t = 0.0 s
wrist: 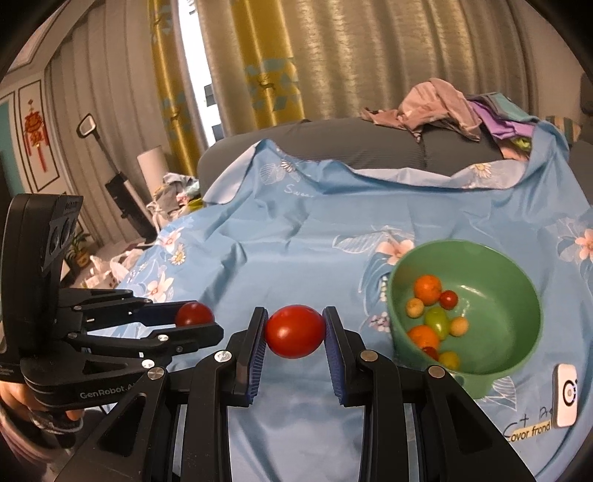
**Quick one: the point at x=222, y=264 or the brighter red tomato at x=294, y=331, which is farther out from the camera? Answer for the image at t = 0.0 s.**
The point at x=222, y=264

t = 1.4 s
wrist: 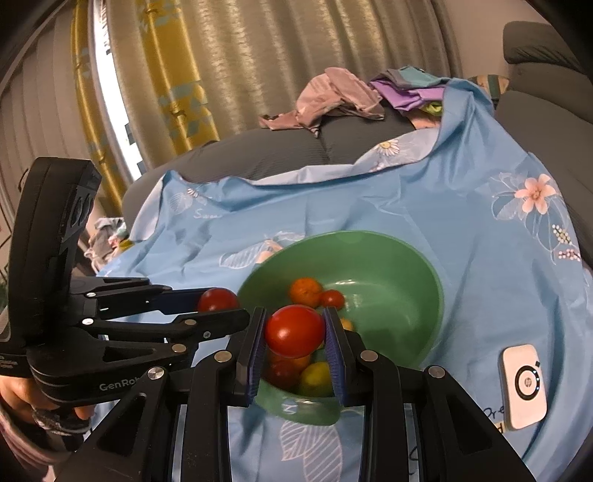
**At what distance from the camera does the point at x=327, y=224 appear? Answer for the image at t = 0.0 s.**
48.7cm

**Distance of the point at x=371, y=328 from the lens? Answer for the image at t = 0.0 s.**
25.1cm

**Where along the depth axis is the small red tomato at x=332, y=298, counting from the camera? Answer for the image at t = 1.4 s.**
27.2cm

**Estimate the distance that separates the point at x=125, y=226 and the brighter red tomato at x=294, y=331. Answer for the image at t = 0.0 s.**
207.3cm

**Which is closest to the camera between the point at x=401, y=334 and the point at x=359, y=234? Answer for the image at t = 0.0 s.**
The point at x=401, y=334

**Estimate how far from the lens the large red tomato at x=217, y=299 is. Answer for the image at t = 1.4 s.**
15.1cm

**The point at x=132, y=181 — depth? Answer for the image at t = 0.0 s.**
124.5cm

